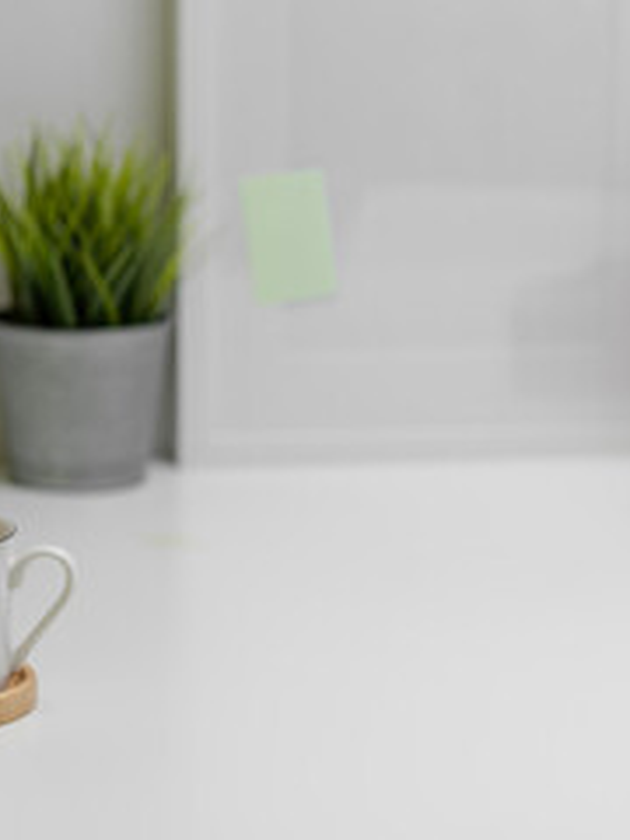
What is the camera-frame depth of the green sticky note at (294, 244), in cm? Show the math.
Opposite edges: (280, 172), (298, 302)
Physical span parallel to the image plane ≈ 8.9 cm
Span in pixels = sqrt((298 - 280)^2 + (302 - 172)^2) = 131 px
Focal length ≈ 2090 px
Depth = focal length * physical span / span in pixels = 2090 * 8.9 / 131 = 142.0 cm
